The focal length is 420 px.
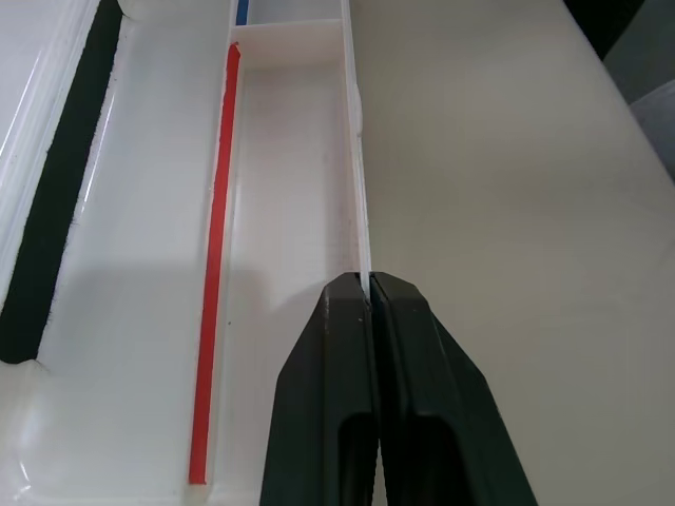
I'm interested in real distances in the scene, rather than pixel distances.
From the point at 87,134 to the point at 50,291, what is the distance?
49 millimetres

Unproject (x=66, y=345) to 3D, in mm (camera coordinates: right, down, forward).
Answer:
(-70, 23, 106)

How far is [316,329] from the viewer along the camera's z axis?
7.1cm

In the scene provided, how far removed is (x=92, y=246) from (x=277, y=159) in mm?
59

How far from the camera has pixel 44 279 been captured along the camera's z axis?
0.357 feet

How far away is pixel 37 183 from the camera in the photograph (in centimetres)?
10.8

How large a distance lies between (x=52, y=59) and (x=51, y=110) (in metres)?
0.02

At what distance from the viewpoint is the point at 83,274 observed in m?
0.11

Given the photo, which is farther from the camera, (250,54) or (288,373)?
(250,54)

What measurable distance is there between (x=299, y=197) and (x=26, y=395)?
8.5 cm

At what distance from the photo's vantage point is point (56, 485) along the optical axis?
9.4 centimetres

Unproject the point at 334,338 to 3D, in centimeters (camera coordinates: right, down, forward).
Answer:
(0.0, 1.4, 6.8)

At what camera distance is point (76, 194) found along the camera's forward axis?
0.12 metres

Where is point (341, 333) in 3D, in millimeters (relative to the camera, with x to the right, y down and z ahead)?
(1, 13, 69)

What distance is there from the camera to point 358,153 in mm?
109

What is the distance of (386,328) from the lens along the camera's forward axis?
0.07 m

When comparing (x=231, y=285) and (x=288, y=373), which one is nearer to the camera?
(x=288, y=373)

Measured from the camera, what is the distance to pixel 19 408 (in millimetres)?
99

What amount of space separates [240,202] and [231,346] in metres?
0.04

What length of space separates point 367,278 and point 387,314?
0.67 inches

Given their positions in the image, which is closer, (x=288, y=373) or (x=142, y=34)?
(x=288, y=373)

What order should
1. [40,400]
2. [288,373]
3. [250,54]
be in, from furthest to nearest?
1. [250,54]
2. [40,400]
3. [288,373]

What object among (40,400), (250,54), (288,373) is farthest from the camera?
(250,54)
